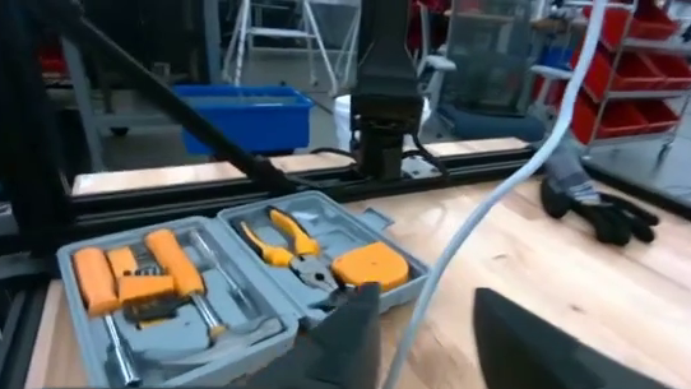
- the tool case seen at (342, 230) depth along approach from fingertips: 303 mm.
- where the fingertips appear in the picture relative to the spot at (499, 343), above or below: Above.
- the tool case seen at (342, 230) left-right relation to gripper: Left.
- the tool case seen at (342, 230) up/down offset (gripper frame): Down: 93 mm.
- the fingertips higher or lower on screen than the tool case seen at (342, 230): Lower.
